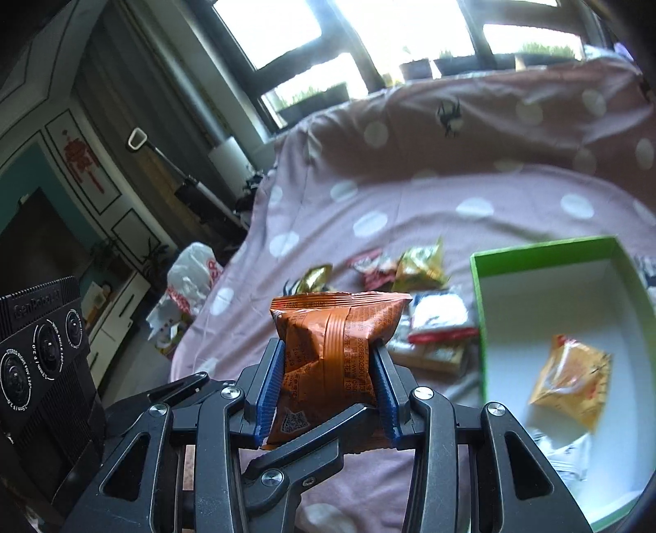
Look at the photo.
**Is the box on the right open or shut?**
The box is open at the top.

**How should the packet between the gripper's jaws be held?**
Gently, without crushing it

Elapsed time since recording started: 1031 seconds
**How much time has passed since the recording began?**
1031 seconds have passed since the recording began.

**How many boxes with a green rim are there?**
Just one

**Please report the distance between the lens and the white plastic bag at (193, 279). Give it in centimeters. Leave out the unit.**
84.0

